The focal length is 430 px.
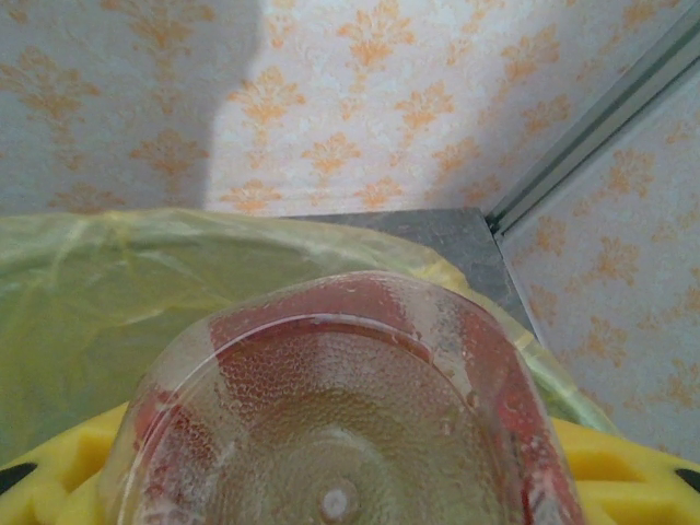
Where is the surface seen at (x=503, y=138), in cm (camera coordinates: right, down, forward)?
(15.9, -12.8, 45.3)

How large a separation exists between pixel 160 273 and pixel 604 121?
45.7 cm

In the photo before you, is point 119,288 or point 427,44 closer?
point 119,288

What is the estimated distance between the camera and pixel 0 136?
294mm

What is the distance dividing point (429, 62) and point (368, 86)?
0.051 meters

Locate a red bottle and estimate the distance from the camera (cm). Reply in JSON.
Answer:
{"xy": [339, 405], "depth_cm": 6.7}

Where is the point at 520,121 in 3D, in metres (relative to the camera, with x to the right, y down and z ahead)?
(0.169, -0.140, 0.435)

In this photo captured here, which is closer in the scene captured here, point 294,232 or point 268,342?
point 268,342

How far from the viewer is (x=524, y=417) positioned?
6.1 cm

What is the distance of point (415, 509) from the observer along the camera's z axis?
0.062m

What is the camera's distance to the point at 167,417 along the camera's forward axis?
0.061 metres

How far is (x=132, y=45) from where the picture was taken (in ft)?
0.862

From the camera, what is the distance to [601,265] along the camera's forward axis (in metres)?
0.479

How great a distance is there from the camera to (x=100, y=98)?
0.289 metres

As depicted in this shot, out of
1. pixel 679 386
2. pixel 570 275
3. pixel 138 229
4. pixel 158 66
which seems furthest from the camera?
pixel 570 275

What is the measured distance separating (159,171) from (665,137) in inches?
18.40

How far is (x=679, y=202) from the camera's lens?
399mm

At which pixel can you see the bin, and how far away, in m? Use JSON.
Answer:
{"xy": [109, 257], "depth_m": 0.111}

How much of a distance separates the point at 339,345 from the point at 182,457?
0.089 ft
